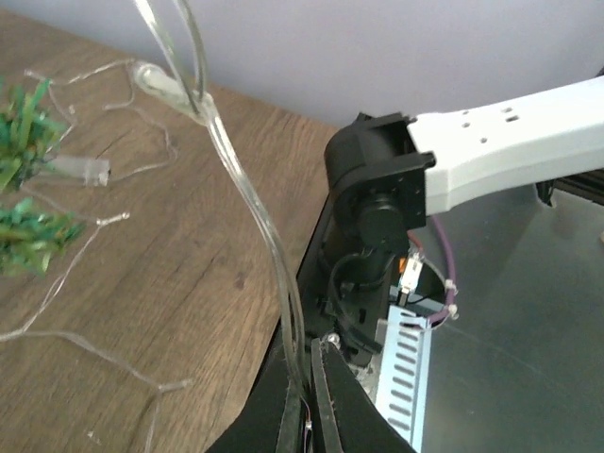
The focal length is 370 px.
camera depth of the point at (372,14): 19.5 inches
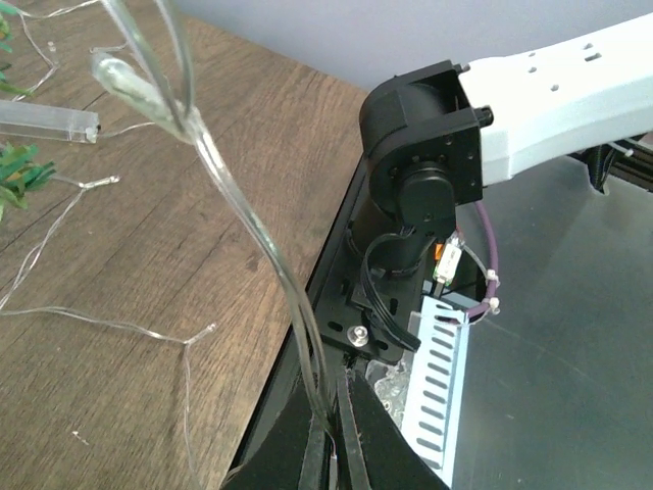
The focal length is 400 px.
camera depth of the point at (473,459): 10.3 inches
